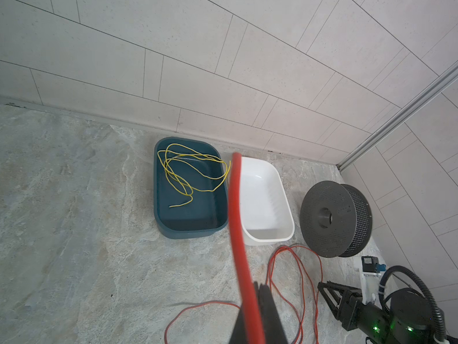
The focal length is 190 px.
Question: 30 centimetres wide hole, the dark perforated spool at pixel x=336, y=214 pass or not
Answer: Yep.

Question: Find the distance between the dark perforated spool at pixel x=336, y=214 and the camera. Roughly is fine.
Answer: Roughly 20 inches.

